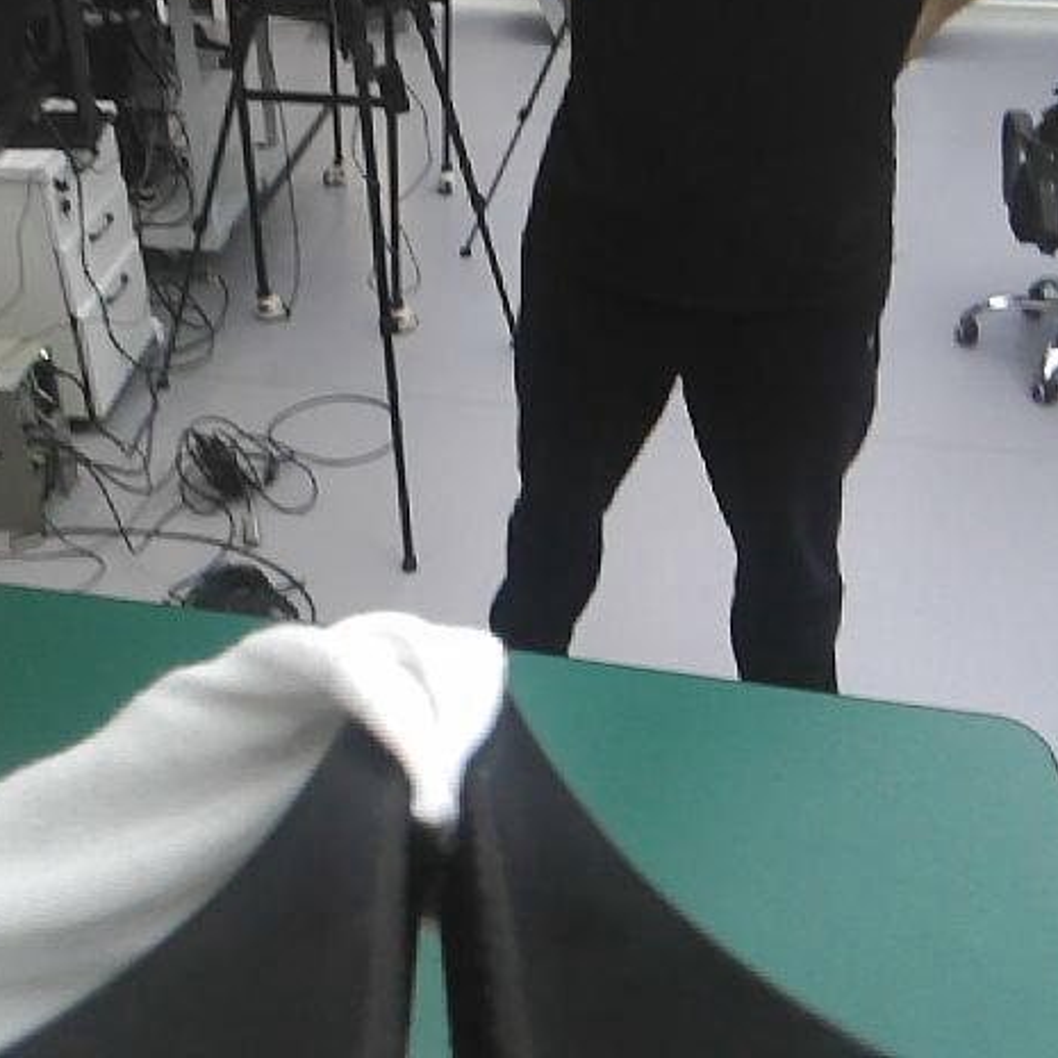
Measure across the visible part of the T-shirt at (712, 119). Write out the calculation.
True span ≈ 30.6 cm
Opposite edges: (564, 96), (895, 148)
Span in the image = sqrt((895 - 564)^2 + (148 - 96)^2) = 335 px
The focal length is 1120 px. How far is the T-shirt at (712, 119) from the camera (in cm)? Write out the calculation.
Distance = focal length * true span / span in the image = 1120 * 30.6 / 335 = 102.3 cm
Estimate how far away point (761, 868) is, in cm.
68.4
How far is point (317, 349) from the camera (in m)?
2.853
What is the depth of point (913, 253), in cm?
326.5
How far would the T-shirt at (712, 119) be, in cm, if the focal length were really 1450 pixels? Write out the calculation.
Distance = focal length * true span / span in the image = 1450 * 30.6 / 335 = 132.4 cm
